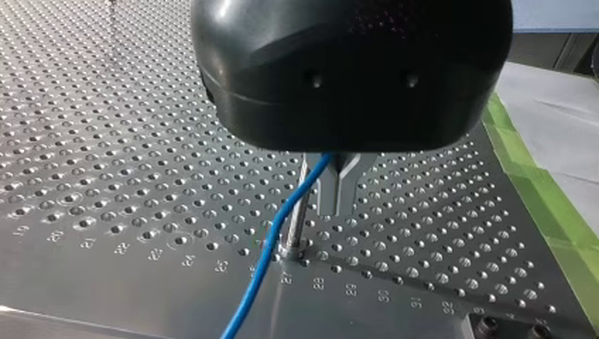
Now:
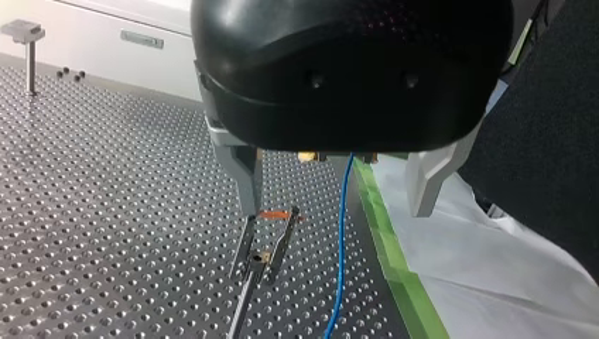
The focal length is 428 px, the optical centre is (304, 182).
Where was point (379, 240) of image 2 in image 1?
[495, 135]
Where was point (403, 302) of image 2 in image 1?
[529, 197]
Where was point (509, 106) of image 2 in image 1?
out of view
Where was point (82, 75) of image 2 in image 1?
out of view
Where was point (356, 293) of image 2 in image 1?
[466, 184]
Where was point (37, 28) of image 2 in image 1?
out of view
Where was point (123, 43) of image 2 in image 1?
out of view
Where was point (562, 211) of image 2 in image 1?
out of view
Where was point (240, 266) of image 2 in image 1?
hidden
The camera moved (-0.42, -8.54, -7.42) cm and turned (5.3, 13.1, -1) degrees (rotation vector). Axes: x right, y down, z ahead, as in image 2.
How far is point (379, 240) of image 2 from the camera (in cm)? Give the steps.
Same point in image 1: (495, 135)
Lens distortion: small
Corrected for the turn = (495, 135) rotated by (-5.3, -13.1, 1) degrees = (386, 179)
Parallax in y = 179 − 240 = -61 px
Pixels from centre = 179 − 182 = -3 px
Depth = (focal length × move down − pixels from centre × move ahead) ÷ parallax = (428 × (-8.54) − (-3) × (-7.42)) ÷ (-61) = (-3655.12 − 22.26) ÷ (-61) = -3677.38 ÷ (-61) = 60.3 cm
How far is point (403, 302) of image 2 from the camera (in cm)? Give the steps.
Same point in image 1: (529, 197)
Lens distortion: small
Corrected for the turn = (529, 197) rotated by (-5.3, -13.1, 1) degrees = (416, 237)
Parallax in y = 237 − 302 = -65 px
Pixels from centre = 237 − 182 = 55 px
Depth = (focal length × move down − pixels from centre × move ahead) ÷ parallax = (428 × (-8.54) − 55 × (-7.42)) ÷ (-65) = (-3655.12 − (-408.1)) ÷ (-65) = -3247.02 ÷ (-65) = 50.0 cm
